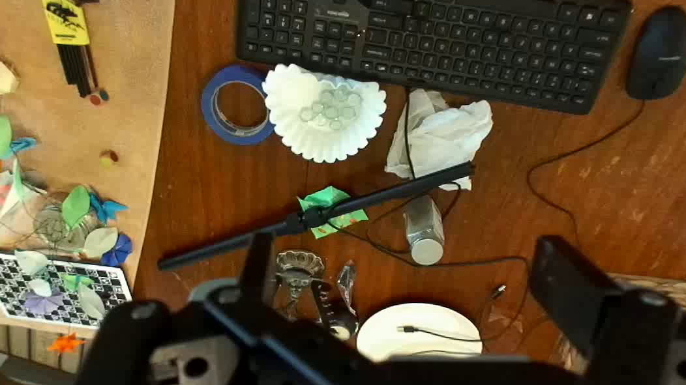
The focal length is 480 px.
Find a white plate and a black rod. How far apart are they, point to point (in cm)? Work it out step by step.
White plate: pixel (418, 321), depth: about 82.9 cm
Black rod: pixel (379, 195), depth: about 67.9 cm
Difference in the image plane: about 23.4 cm
Depth difference = 82.9 - 67.9 = 15.0 cm
Straight-line distance = sqrt(difference in the image plane^2 + depth difference^2) = sqrt(23.4^2 + 15.0^2) = 27.8 cm
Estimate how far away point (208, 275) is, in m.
0.849
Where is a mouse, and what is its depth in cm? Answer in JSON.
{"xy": [660, 51], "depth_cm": 54.3}
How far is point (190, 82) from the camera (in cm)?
65.5
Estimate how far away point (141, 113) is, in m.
0.687
